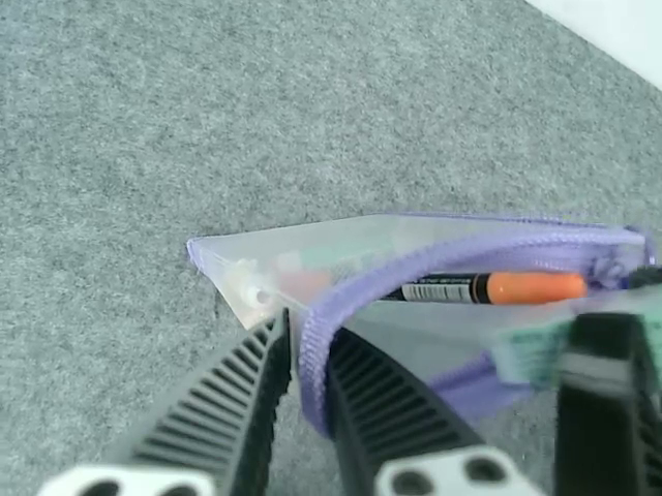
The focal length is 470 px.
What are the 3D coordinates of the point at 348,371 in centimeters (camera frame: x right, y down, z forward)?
(0.4, 2.9, 10.9)

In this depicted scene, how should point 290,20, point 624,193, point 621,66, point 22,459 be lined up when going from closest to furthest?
point 22,459
point 290,20
point 624,193
point 621,66

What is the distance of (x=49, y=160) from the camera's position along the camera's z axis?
0.285 metres

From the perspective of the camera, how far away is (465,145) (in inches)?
14.44

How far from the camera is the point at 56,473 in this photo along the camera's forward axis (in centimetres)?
25.2

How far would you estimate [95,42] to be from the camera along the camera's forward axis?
30.8 cm

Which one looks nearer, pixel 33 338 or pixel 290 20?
pixel 33 338

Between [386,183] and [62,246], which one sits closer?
[62,246]

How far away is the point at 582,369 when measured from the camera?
0.339ft

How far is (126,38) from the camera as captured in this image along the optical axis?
314 millimetres

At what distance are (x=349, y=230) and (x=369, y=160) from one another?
6.3 centimetres

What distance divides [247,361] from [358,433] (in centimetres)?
3.4

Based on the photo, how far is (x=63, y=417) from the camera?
10.17 inches

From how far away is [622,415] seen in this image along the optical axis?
9.5 centimetres

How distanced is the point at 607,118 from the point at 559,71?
5.9 centimetres

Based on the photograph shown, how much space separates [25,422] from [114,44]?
9.35 inches

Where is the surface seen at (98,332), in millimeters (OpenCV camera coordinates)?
(-133, 49, 272)
